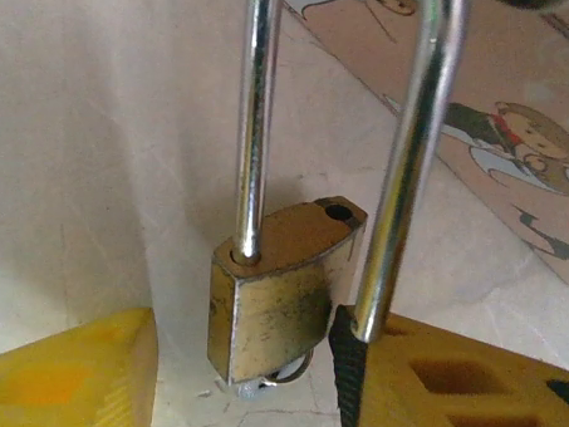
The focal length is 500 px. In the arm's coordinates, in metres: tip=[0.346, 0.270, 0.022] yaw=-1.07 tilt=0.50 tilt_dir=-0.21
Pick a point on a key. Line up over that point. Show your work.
Key: at (268, 383)
Spot straight below the gripper: (246, 334)
Error right in the image ≈ 0.003 m
Error up in the image ≈ -0.010 m
Image right, in the arm's axes = (cos(yaw), sin(yaw)) = (cos(-1.07), sin(-1.07)) = (0.480, -0.877)
Image up, in the arm's axes = (-sin(yaw), cos(yaw)) = (0.877, 0.480)
Move = error right · image right + error up · image up = 0.003 · (0.480, -0.877) + (-0.010) · (0.877, 0.480) = (-0.007, -0.007) m
New position = tip + move = (0.346, 0.270) + (-0.007, -0.007) = (0.339, 0.263) m
Distance to move = √((-0.007)² + (-0.007)²) = 0.010 m
Lined up before the move (within 0.02 m)? 0.010 < 0.02, so yes
